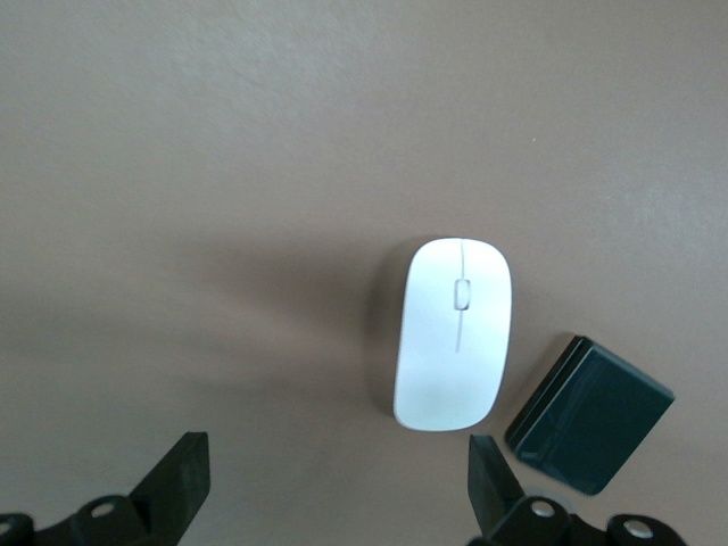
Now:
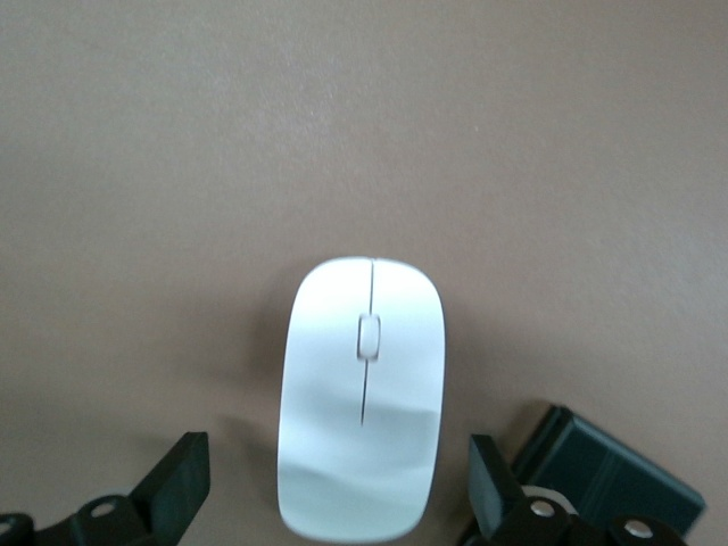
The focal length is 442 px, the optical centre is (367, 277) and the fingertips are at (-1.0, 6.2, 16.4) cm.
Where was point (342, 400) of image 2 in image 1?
[443, 337]
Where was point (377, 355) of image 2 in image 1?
[467, 307]
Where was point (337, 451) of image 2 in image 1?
[438, 371]
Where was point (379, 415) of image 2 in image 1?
[468, 347]
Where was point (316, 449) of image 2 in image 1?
[424, 372]
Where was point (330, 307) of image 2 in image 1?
[435, 275]
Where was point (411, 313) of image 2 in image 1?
[489, 277]
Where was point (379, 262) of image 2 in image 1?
[466, 241]
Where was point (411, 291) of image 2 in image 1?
[489, 262]
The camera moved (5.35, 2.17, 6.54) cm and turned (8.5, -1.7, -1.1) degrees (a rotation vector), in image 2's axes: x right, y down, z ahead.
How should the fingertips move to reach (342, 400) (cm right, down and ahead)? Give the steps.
Match in image 1: (443, 337)
Lens distortion: small
Without the rotation = (443, 337) rotated by (-8.5, 1.7, 1.1) degrees = (457, 408)
Disparity in x = 457 − 342 = 115 px
Pixels from centre = 457 − 367 = 90 px
Depth = (focal length × move right − pixels from centre × move ahead) ÷ disparity = (442 × 5.35 − 90 × 6.54) ÷ 115 = (2364.7 − 588.6) ÷ 115 = 1776.1 ÷ 115 = 15.4 cm
Right of the camera = (x − centre x) × depth ÷ focal length = (342 − 367) × 15.4 ÷ 442 = -0.9 cm
Down from the camera = (y − centre y) × depth ÷ focal length = (400 − 277) × 15.4 ÷ 442 = 4.3 cm
From the fingertips = (right, down, depth) − fingertips = (-0.9, 4.3, 15.4) − (-1.0, 6.2, 16.4) = (0.1, -1.9, -1.0) cm
Would the fingertips close on that exact spot? no
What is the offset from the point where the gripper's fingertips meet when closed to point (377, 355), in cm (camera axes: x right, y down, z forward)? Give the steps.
Match in image 1: (467, 307)
Lens distortion: small
Without the rotation = (467, 307) rotated by (-8.5, 1.7, 1.1) degrees = (482, 377)
Disparity in x = 482 − 377 = 105 px
Pixels from centre = 482 − 367 = 115 px
Depth = (focal length × move right − pixels from centre × move ahead) ÷ disparity = (442 × 5.35 − 115 × 6.54) ÷ 105 = (2364.7 − 752.1) ÷ 105 = 1612.6 ÷ 105 = 15.4 cm
Right of the camera = (x − centre x) × depth ÷ focal length = (377 − 367) × 15.4 ÷ 442 = 0.3 cm
Down from the camera = (y − centre y) × depth ÷ focal length = (355 − 277) × 15.4 ÷ 442 = 2.7 cm
From the fingertips = (right, down, depth) − fingertips = (0.3, 2.7, 15.4) − (-1.0, 6.2, 16.4) = (1.3, -3.5, -1.0) cm
Would the fingertips close on that exact spot? no
